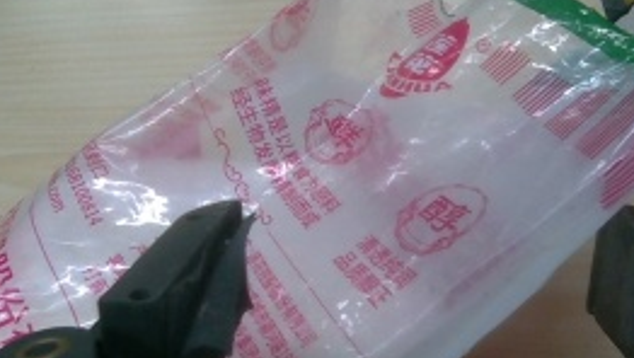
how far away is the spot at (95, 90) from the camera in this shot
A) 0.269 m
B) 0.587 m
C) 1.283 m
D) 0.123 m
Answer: A)
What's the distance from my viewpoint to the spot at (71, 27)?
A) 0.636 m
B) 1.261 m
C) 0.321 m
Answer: C)
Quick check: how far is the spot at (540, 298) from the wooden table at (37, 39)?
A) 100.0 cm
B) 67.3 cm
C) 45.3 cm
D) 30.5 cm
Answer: D)
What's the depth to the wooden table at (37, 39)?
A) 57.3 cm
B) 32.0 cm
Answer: B)
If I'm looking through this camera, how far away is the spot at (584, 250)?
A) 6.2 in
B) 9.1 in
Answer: A)
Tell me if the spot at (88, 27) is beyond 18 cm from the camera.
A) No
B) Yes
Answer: B)
